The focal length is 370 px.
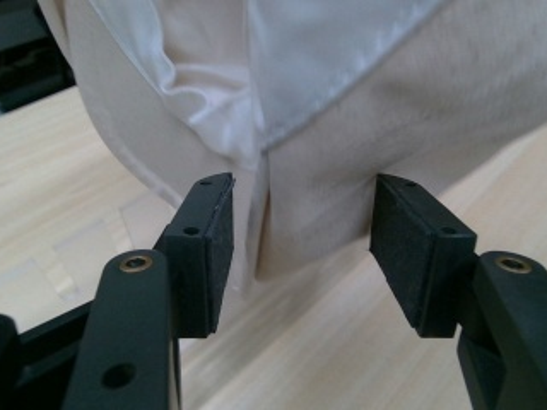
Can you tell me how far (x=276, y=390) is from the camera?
21.0cm

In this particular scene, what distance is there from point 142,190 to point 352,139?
255 millimetres

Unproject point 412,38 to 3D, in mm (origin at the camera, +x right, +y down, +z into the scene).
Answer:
(33, -39, 86)

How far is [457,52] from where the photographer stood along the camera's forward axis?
103 mm

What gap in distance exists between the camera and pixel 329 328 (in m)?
0.232

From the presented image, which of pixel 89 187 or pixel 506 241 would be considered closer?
pixel 506 241

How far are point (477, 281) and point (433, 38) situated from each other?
0.209ft

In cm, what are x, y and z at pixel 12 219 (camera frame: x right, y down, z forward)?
(-21.0, 1.2, 30.1)

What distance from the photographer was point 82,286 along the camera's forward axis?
22.1cm

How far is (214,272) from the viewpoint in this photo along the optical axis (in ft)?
0.276

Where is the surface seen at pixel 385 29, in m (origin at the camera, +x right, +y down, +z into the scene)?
(0.026, -0.041, 0.085)

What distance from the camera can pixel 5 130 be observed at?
382 mm

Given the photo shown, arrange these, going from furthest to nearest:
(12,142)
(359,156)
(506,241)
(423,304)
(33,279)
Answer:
(12,142) > (506,241) > (33,279) > (359,156) > (423,304)

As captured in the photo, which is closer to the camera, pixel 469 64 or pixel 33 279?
pixel 469 64

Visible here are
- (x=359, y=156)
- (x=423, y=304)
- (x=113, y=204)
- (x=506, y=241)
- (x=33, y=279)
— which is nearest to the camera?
(x=423, y=304)

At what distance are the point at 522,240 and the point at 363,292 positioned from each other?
131 millimetres

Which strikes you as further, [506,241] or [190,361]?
[506,241]

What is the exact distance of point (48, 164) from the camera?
0.344 m

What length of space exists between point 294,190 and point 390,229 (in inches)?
1.14

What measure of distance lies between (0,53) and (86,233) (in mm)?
1883

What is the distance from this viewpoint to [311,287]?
0.251 meters

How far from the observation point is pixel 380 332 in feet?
0.752
